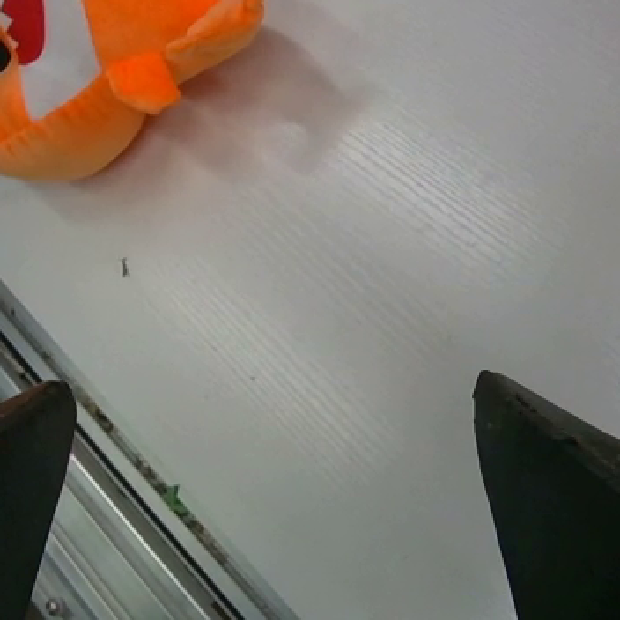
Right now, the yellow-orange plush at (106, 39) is 285 mm from the gripper tips.
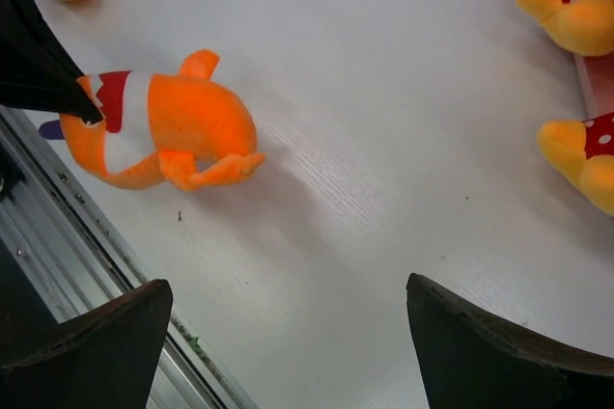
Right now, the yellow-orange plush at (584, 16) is 326 mm from the gripper tips.
